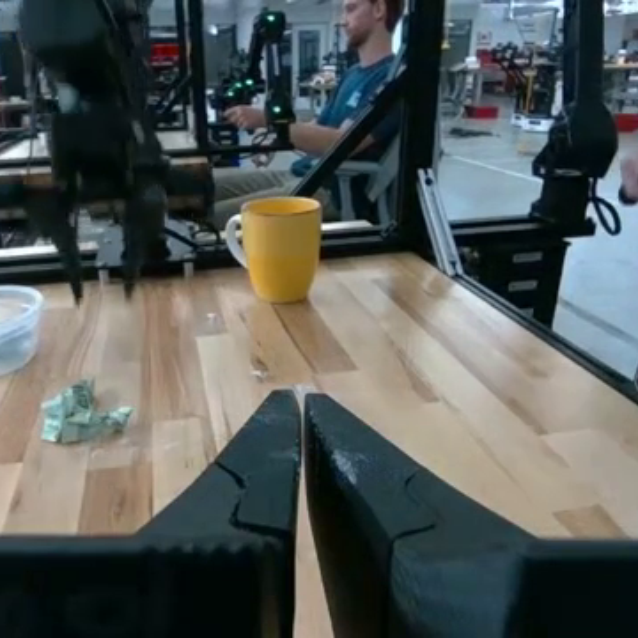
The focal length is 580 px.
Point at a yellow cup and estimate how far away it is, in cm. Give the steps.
Location: (275, 254)
Edges: (273, 199), (273, 302)
Span in pixels = 302 - 199 = 103 px
Real span: about 11.3 cm
Depth = focal length * real span / span in pixels = 580 * 11.3 / 103 = 63.6 cm
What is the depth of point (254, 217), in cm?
59.5
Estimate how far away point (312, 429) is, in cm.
9.1
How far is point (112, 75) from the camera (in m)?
0.423
